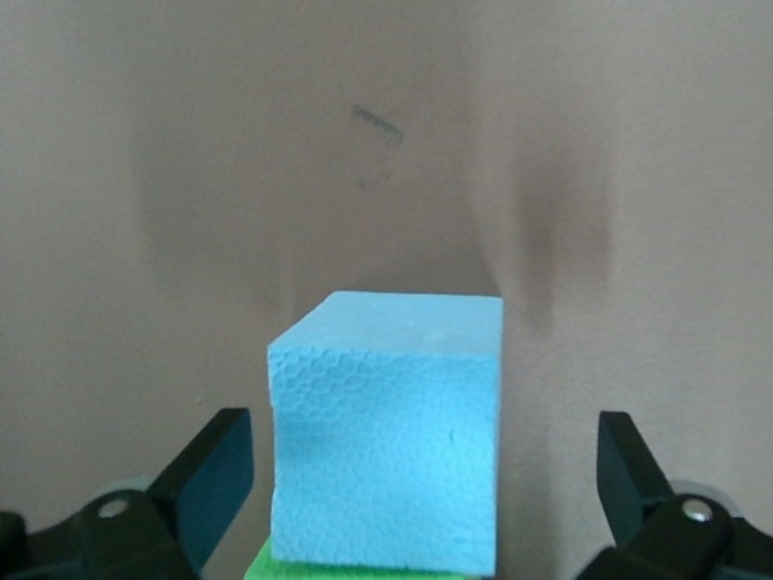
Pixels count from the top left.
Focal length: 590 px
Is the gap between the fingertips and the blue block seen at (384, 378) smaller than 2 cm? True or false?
false
